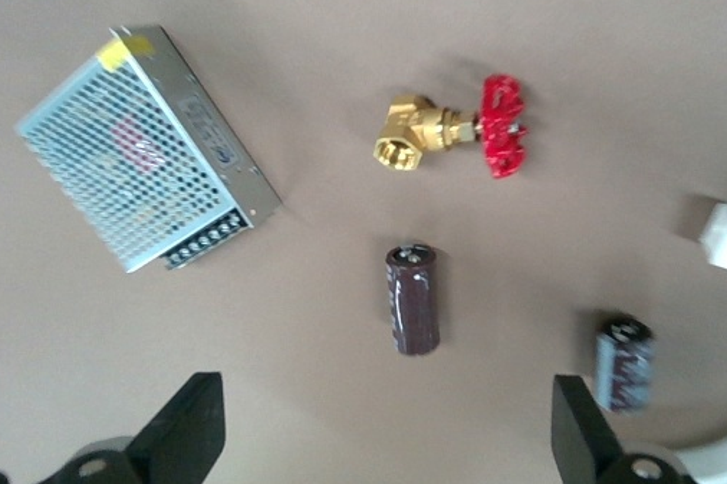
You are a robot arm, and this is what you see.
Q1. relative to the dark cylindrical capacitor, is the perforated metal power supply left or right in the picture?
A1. left

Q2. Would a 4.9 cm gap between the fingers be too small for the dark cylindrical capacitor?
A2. no

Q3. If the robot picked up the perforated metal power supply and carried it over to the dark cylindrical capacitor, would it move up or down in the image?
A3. down

